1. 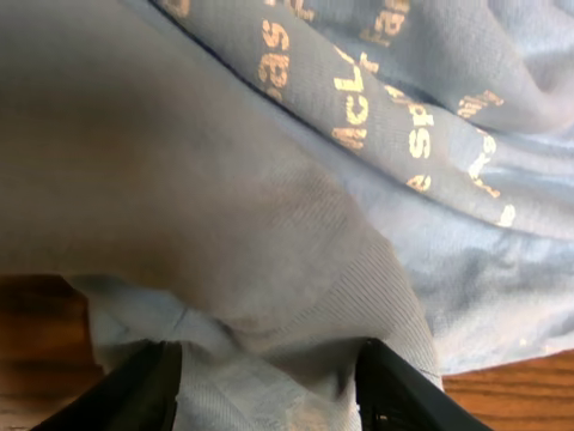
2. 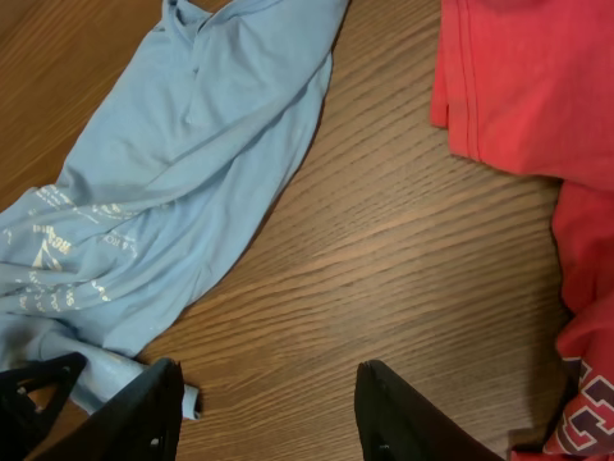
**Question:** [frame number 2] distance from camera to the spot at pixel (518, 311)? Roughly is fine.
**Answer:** Close to 29 centimetres.

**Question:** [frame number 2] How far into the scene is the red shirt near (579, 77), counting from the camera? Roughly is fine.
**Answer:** Its depth is about 26 centimetres.

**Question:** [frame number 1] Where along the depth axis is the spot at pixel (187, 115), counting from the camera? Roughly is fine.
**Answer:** It's about 8 centimetres away.

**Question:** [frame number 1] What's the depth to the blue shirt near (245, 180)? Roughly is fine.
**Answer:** About 8 centimetres from the camera.

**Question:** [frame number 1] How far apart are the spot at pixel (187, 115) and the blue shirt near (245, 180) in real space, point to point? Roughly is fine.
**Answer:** approx 2 centimetres

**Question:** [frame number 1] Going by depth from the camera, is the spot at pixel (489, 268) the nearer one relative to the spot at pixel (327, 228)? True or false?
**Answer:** False

